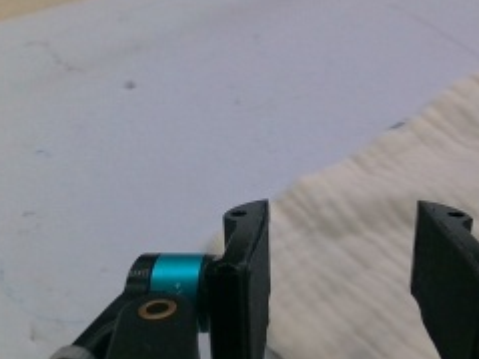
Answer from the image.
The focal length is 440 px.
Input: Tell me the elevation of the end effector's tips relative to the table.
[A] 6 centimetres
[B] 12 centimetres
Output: A
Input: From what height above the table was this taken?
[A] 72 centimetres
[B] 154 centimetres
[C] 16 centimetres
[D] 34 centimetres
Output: C
